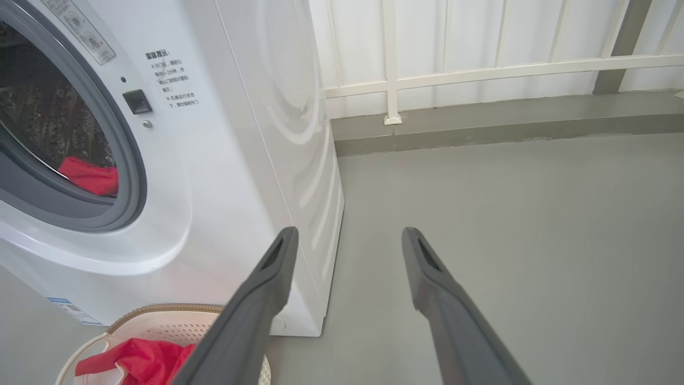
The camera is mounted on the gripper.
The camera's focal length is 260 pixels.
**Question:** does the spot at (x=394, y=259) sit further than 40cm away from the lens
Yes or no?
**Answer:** Yes

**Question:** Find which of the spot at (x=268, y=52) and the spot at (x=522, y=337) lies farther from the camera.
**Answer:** The spot at (x=522, y=337) is further away.

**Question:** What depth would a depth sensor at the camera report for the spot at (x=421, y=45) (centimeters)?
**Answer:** Maybe 104.5cm.

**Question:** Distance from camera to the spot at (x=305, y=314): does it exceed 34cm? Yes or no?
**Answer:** Yes

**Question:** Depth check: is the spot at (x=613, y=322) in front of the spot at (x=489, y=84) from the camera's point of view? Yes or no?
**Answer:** Yes

